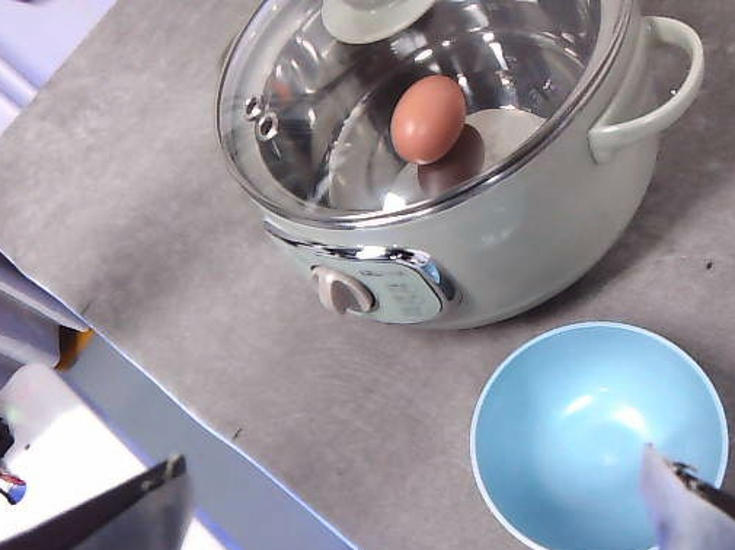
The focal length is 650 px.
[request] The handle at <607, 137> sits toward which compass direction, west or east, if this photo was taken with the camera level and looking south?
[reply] west
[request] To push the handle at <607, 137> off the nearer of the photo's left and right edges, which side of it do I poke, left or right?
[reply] left
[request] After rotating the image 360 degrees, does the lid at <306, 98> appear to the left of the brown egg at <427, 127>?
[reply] yes
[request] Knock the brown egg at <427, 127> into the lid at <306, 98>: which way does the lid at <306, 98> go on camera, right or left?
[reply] left
